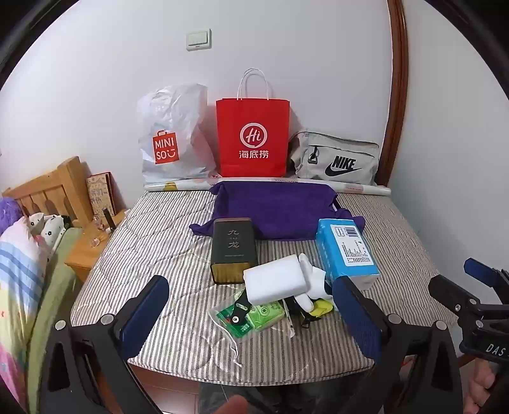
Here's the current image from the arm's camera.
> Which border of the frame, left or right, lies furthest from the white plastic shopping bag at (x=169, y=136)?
right
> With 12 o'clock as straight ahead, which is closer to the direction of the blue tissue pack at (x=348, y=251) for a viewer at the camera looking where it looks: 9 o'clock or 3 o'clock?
3 o'clock
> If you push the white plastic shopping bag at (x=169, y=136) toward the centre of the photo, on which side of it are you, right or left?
left
